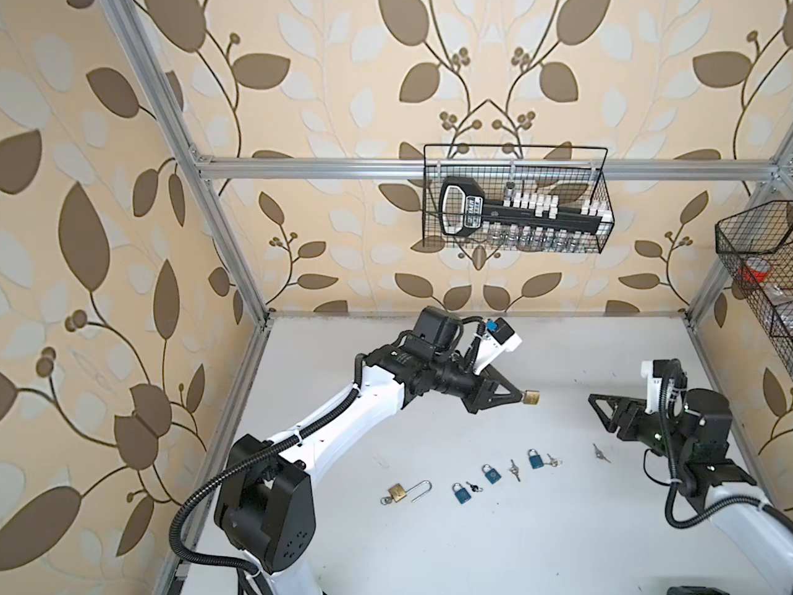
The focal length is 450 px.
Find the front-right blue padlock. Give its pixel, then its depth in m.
(534, 461), 0.951 m
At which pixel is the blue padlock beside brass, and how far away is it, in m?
(463, 496), 0.904 m
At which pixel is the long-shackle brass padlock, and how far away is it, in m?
(397, 493), 0.906 m
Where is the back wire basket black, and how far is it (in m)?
(531, 198), 0.831 m
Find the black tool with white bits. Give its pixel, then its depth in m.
(464, 211), 0.863 m
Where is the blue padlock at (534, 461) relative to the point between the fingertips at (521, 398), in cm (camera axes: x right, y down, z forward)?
5.7, 14.7, 18.6
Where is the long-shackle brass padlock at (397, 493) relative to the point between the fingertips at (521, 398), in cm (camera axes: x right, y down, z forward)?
-22.6, 20.0, 14.0
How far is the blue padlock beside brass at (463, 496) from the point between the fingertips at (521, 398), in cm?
26.6
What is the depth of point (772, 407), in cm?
98.2
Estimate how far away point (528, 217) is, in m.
0.845
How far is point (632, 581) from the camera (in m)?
0.811
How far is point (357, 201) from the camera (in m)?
1.015
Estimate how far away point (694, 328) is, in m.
1.269
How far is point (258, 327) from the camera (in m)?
1.270
